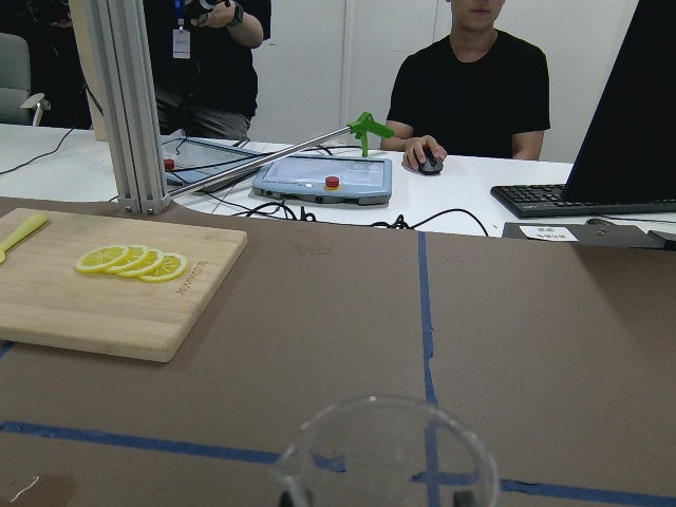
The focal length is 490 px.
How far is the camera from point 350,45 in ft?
7.758

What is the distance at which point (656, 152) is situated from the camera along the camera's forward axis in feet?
2.282

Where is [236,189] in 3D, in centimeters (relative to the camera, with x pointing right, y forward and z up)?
(-22.4, 106.1, 13.5)

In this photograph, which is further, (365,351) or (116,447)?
(365,351)

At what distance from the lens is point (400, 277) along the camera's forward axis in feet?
1.948

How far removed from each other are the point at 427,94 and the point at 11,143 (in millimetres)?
1158

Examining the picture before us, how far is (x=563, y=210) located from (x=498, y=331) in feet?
1.958

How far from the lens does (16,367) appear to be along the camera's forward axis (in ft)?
1.427

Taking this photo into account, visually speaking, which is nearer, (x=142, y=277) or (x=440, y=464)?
(x=440, y=464)

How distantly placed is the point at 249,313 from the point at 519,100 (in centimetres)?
118.8

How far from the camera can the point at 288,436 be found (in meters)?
0.382

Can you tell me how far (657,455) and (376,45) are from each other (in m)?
2.288

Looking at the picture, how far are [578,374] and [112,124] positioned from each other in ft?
2.026

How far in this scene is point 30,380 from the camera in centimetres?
42.2

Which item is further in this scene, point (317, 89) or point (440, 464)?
point (317, 89)

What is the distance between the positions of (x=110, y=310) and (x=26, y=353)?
79mm

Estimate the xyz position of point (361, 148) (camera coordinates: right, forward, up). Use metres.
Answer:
(0.058, 1.269, 0.269)

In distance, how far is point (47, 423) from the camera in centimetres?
38.4

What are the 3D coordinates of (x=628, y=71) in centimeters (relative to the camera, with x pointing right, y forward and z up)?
(36.4, 61.1, 22.7)

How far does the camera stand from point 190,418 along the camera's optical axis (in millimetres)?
394

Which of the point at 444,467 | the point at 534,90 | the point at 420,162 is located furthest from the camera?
the point at 534,90

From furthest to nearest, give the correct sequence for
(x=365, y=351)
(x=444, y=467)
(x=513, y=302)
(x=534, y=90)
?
1. (x=534, y=90)
2. (x=513, y=302)
3. (x=365, y=351)
4. (x=444, y=467)

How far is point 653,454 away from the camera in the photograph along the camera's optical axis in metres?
0.380
